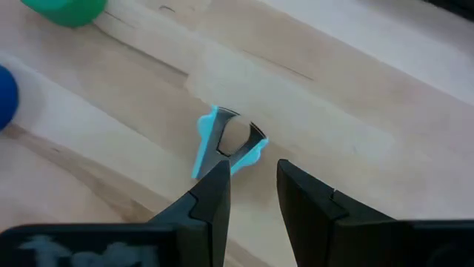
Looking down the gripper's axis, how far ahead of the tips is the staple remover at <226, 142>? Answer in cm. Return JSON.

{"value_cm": 6.6}

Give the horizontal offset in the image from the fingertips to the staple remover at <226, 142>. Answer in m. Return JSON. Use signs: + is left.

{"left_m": 0.018}

